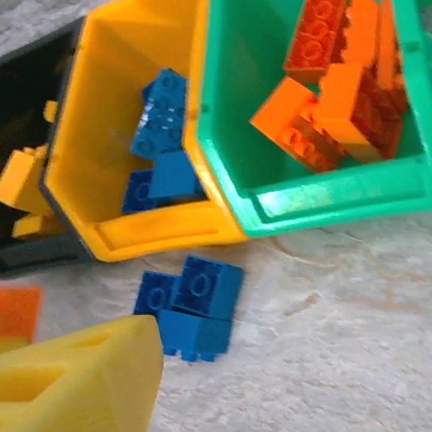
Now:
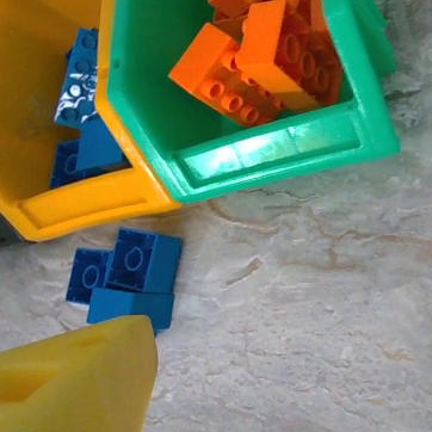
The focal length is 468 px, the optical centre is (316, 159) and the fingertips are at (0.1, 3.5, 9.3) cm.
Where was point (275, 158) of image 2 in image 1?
[343, 201]
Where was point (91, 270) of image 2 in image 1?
[157, 292]
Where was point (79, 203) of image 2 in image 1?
[152, 229]
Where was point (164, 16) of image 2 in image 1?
[245, 66]
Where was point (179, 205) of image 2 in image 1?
[247, 238]
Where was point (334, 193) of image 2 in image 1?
[393, 237]
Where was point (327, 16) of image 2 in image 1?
[407, 82]
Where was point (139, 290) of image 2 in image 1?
[204, 314]
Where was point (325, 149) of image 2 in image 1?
[390, 197]
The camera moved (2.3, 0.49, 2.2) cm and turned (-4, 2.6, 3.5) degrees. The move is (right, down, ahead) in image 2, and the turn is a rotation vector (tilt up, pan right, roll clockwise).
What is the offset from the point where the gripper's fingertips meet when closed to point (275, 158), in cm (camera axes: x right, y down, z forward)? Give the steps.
In image 1: (343, 201)
Lens distortion: small
Without the rotation = (343, 201) rotated by (4, -2.6, -3.5) degrees = (323, 167)
Parallax in x = 323 − 275 = 48 px
Pixels from centre = 323 − 316 = 7 px
Depth = (focal length × move right − pixels from centre × move ahead) / parallax = (468 × 2.3 − 7 × 2.2) / 48 = (1076.4 − 15.4) / 48 = 1061 / 48 = 22.1 cm
Right of the camera = (x − centre x) × depth / focal length = (275 − 316) × 22.1 / 468 = -1.9 cm
Down from the camera = (y − centre y) × depth / focal length = (158 − 159) × 22.1 / 468 = 0.0 cm
Offset = (right, down, depth) − fingertips = (-1.9, 0.0, 22.1) − (0.1, 3.5, 9.3) = (-2.0, -3.5, 12.8) cm
Between the fingers? no
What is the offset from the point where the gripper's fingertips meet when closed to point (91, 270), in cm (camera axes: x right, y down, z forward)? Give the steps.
In image 1: (157, 292)
Lens distortion: small
Without the rotation = (157, 292) rotated by (4, -2.6, -3.5) degrees = (144, 269)
Parallax in x = 144 − 91 = 53 px
Pixels from centre = 144 − 316 = -172 px
Depth = (focal length × move right − pixels from centre × move ahead) / parallax = (468 × 2.3 − (-172) × 2.2) / 53 = (1076.4 − (-378.4)) / 53 = 1454.8 / 53 = 27.4 cm
Right of the camera ≈ -13.4 cm
Down from the camera ≈ 6.6 cm
Offset = (right, down, depth) − fingertips = (-13.4, 6.6, 27.4) − (0.1, 3.5, 9.3) = (-13.5, 3.1, 18.1) cm
Between the fingers? no
